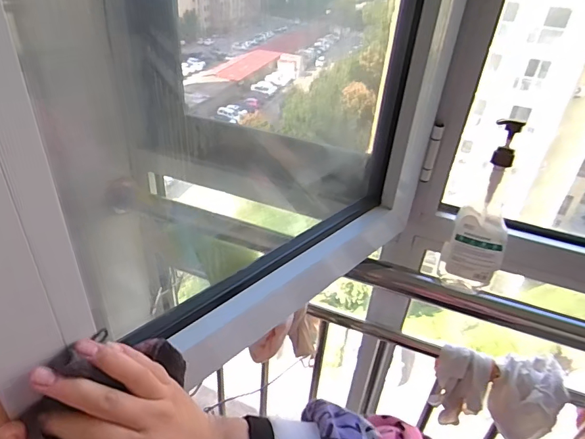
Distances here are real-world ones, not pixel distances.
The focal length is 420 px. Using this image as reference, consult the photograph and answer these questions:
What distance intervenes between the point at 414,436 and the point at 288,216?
506mm

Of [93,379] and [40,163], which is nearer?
[40,163]

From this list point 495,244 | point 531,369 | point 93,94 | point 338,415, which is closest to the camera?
point 338,415

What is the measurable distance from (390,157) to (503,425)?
1.703ft

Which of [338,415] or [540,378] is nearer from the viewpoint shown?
[338,415]

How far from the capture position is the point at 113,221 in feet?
3.076

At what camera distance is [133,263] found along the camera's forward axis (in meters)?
1.020

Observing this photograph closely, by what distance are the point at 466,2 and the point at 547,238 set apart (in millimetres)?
370

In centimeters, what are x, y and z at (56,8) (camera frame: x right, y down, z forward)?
(-40.0, -35.8, 71.3)

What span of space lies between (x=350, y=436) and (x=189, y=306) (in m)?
0.203

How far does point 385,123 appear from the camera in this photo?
59.0 cm

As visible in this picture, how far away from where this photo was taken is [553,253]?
0.652 m

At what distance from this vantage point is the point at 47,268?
26.8cm

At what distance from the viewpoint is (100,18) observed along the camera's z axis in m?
0.764

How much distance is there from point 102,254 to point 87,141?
258 mm

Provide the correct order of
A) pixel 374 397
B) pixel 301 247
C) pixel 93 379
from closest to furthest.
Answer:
pixel 93 379
pixel 301 247
pixel 374 397

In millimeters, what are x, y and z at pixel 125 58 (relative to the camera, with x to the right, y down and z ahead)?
(-325, -314, 823)

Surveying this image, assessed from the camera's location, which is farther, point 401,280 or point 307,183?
point 307,183

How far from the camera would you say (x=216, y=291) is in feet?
1.522

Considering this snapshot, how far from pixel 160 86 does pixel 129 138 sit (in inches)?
5.08

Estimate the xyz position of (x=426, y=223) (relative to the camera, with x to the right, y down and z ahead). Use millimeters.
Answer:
(231, 7, 726)

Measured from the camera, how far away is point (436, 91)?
0.584 m

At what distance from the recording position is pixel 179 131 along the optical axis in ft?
3.065
